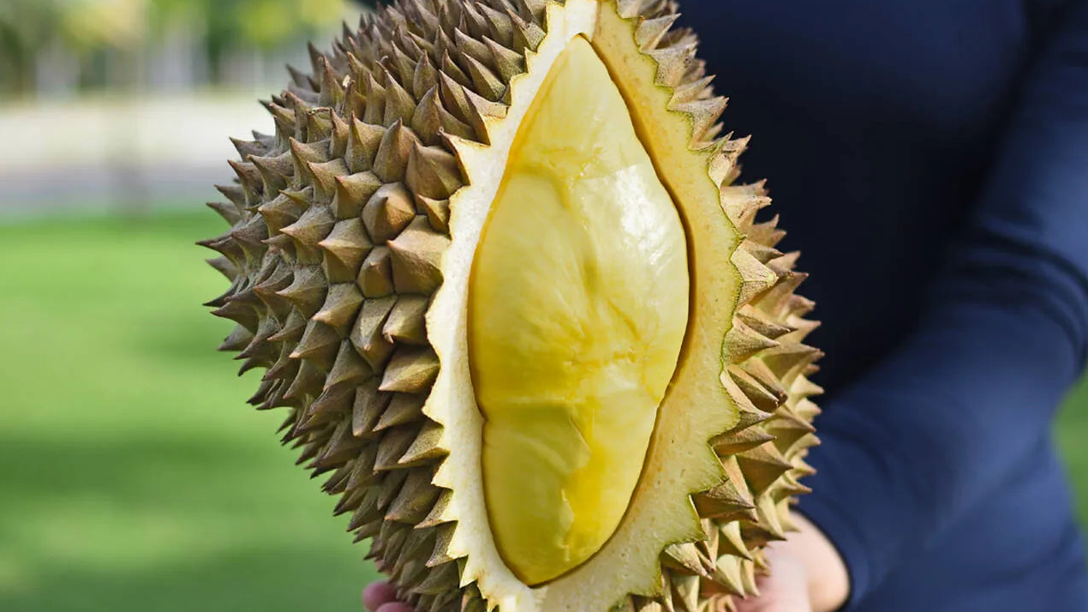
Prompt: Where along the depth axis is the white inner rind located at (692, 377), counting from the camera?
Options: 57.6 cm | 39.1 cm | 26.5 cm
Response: 57.6 cm

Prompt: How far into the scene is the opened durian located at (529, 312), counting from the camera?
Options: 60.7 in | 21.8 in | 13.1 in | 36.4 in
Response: 21.8 in

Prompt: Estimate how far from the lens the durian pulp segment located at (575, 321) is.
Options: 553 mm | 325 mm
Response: 553 mm

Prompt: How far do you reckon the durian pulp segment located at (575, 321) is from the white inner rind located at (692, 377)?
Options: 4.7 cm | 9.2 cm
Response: 4.7 cm

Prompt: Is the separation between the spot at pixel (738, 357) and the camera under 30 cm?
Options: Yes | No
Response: No

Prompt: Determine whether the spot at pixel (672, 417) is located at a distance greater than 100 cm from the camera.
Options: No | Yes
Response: No

